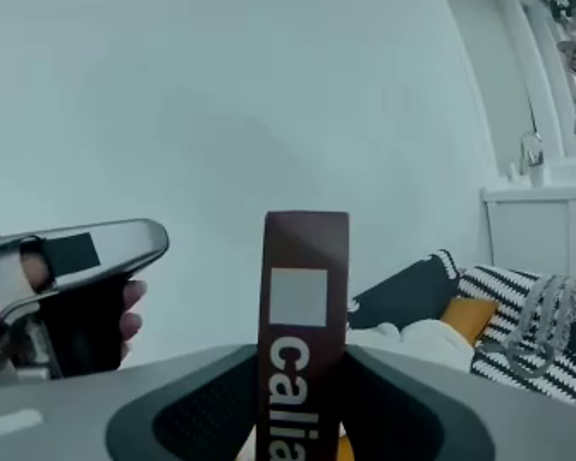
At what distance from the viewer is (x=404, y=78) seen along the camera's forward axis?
896 millimetres

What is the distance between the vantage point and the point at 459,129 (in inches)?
40.09

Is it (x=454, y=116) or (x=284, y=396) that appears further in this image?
(x=454, y=116)

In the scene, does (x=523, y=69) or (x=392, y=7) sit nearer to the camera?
(x=392, y=7)

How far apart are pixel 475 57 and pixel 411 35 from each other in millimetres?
947

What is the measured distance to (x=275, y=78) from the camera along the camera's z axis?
72.8 centimetres

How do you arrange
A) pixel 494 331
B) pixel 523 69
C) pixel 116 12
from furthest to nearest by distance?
pixel 523 69 > pixel 494 331 > pixel 116 12

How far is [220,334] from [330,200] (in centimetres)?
51.8

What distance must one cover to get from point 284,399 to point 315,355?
23 millimetres

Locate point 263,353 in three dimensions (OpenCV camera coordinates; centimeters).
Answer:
(-1.0, 4.8, 9.8)

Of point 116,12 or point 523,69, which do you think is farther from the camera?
point 523,69

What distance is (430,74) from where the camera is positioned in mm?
947

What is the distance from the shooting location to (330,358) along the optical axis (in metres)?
0.10

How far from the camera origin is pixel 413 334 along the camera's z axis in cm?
68.2

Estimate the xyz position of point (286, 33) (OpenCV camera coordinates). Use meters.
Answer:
(-0.014, -0.639, 0.728)

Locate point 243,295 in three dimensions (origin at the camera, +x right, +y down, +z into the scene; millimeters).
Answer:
(-127, 183, 732)

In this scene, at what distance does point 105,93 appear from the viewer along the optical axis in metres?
0.58

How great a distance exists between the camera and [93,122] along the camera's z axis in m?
0.58

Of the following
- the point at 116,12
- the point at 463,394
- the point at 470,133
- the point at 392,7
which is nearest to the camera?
the point at 463,394

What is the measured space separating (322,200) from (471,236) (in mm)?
812

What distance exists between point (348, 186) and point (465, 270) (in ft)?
1.99

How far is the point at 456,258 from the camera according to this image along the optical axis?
1033 mm

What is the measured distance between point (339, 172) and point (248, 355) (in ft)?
2.55
